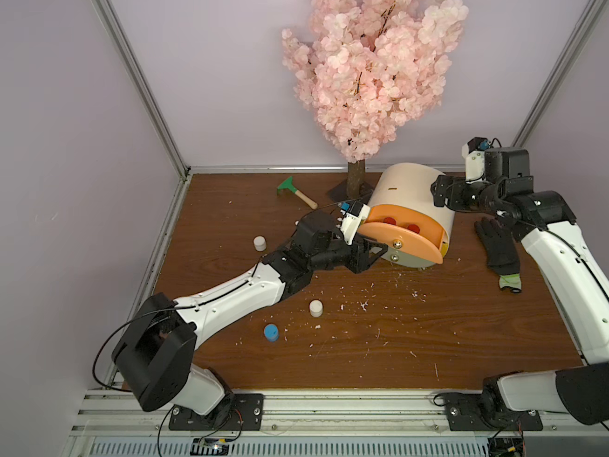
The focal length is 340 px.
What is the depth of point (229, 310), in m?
0.498
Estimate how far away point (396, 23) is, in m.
0.642
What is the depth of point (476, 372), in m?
0.804
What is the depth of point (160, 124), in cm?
108.6
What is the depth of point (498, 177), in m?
0.565
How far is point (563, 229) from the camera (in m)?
0.481
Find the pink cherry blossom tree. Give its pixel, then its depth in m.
(366, 66), 0.665 m
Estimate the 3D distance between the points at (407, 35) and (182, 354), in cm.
64.4
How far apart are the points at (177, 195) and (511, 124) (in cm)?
118.4
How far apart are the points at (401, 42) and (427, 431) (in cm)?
81.1
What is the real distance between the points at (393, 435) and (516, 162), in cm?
61.9
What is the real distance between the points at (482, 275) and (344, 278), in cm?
39.2
